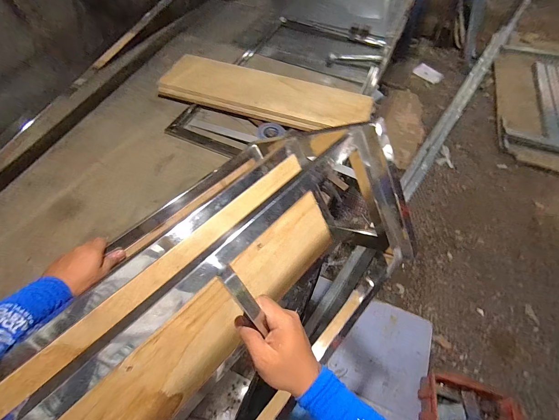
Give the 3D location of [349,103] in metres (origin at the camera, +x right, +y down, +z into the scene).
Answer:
(0.281, -0.429, 1.090)

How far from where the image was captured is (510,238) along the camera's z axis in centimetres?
175.2

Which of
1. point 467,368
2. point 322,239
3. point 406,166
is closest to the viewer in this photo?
point 322,239

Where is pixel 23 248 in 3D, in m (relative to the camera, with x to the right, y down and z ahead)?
(-0.717, 0.106, 0.753)

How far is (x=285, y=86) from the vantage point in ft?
3.663

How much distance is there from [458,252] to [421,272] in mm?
291

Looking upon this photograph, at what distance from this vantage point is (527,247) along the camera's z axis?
5.620ft

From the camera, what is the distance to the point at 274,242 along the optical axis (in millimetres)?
569

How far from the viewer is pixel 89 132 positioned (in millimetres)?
1019

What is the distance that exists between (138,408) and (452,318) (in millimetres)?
1612

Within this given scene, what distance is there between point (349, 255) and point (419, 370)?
660 mm

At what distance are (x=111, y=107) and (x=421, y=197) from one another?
1.893 metres

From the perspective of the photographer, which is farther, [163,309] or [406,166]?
[406,166]

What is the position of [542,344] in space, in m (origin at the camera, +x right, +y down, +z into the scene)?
(1.409, 0.721, 1.442)

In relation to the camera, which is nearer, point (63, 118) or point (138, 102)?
point (63, 118)

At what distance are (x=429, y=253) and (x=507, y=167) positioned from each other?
109.7 cm

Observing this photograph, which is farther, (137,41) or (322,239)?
(137,41)

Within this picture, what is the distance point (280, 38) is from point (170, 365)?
1656 mm

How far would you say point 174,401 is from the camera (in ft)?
1.533

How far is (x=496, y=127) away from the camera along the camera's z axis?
2.240 metres

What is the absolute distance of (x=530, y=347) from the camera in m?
1.426

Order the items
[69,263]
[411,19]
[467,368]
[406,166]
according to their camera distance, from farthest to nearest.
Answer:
[411,19] > [406,166] > [467,368] > [69,263]

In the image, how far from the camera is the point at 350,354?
1.361 metres
